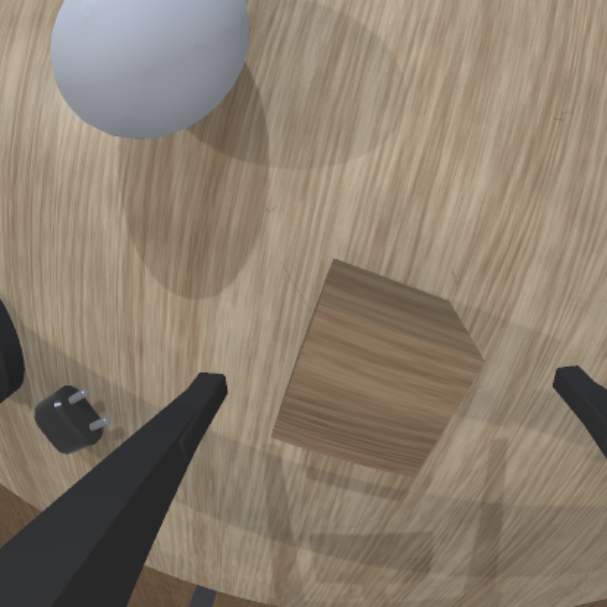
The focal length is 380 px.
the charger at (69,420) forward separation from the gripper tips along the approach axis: 1.3 in.
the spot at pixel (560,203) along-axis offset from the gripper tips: 1.9 in.
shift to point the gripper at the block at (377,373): 0.2 in to the left, 0.2 in up.
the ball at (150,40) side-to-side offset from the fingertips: 2.4 in to the left.
